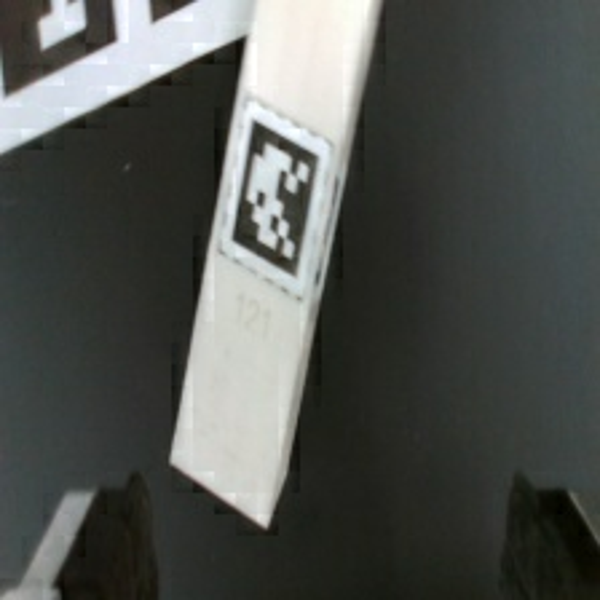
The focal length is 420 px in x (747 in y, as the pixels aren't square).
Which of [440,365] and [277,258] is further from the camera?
[440,365]

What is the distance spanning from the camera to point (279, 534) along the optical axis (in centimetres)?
15.0

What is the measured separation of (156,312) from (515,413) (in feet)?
0.41

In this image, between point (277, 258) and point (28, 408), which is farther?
point (28, 408)

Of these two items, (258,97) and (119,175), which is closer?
(258,97)

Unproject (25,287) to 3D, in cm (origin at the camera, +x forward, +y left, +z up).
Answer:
(16.2, 10.6, 0.2)

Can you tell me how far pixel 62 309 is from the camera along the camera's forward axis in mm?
160

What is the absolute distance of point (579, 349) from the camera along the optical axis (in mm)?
134

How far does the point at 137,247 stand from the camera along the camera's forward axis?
0.15m

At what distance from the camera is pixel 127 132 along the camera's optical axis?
0.15m

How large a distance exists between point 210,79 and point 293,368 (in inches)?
2.74

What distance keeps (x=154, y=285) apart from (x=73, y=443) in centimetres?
4.7

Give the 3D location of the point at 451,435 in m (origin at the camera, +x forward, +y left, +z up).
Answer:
(0.140, -0.049, -0.026)

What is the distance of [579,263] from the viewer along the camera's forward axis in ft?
0.44

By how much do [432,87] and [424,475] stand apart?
72 millimetres

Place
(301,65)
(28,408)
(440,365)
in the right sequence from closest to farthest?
1. (301,65)
2. (440,365)
3. (28,408)

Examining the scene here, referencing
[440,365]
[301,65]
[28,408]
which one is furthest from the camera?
[28,408]

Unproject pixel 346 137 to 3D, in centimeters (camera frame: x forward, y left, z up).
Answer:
(11.8, -1.2, 2.5)

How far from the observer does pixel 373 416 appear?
144 millimetres

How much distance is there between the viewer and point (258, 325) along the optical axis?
0.12 m

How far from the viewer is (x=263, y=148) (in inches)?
4.60

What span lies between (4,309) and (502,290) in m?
0.18

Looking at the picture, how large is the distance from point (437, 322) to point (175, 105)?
0.10m
